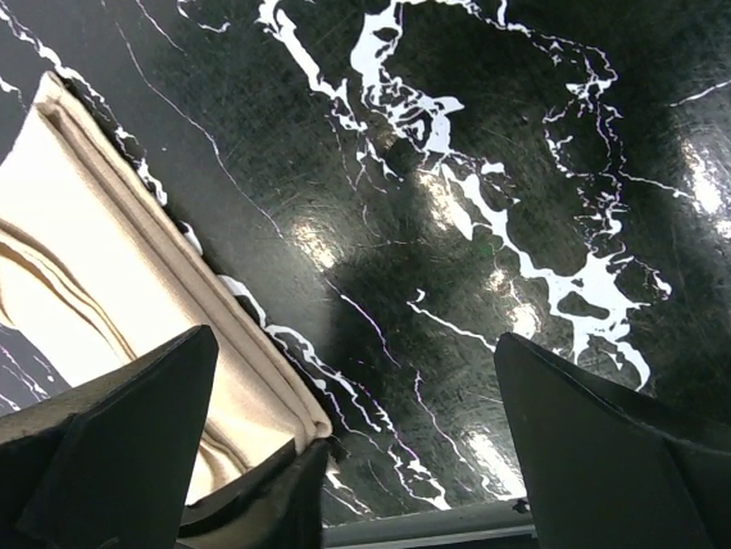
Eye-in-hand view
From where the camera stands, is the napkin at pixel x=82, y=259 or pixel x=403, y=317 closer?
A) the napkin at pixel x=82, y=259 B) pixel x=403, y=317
B) pixel x=403, y=317
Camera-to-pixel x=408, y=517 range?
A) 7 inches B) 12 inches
B) 12 inches
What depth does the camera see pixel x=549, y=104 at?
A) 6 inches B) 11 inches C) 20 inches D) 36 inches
A) 6 inches
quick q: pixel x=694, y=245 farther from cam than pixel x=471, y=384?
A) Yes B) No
B) No
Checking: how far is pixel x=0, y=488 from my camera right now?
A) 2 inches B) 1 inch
A) 2 inches
